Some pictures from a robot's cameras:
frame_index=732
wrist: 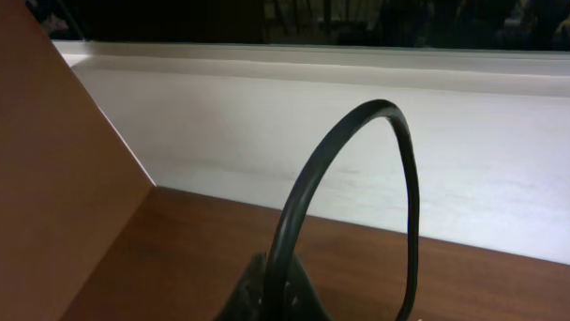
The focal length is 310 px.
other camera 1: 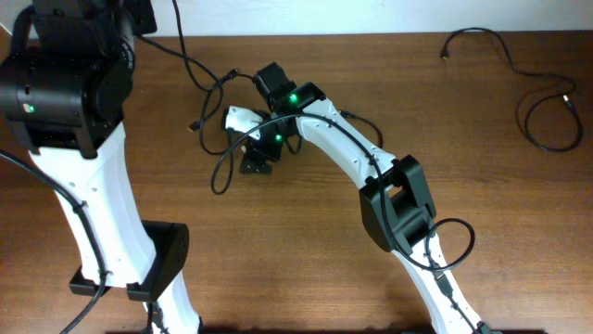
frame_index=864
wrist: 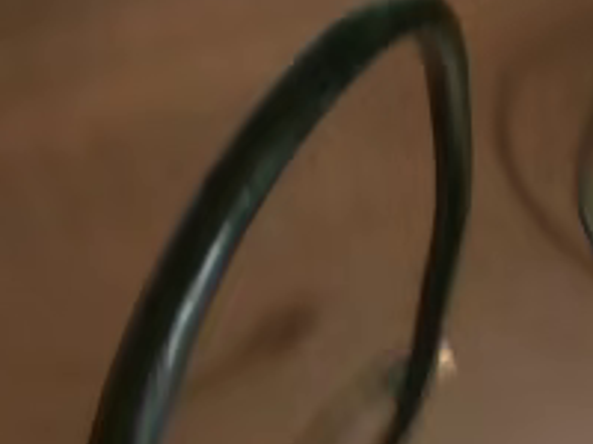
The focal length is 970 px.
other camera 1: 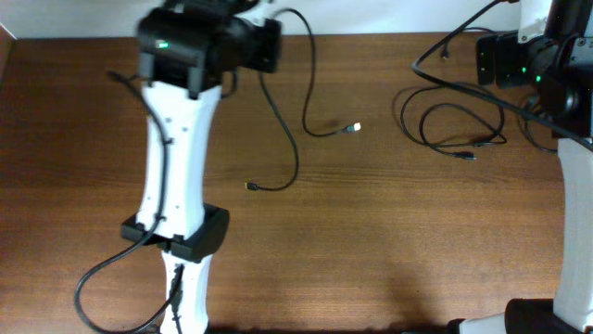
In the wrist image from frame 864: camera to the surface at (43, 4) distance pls Around 19.7 in.
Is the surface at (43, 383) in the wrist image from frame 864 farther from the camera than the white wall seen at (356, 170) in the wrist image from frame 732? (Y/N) N.
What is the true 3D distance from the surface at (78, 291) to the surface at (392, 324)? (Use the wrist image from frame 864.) Around 6.2 in.
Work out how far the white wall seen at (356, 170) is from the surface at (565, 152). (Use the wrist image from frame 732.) Around 11.4 in.
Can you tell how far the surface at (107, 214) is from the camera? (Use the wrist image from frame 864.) Around 18.8 in.
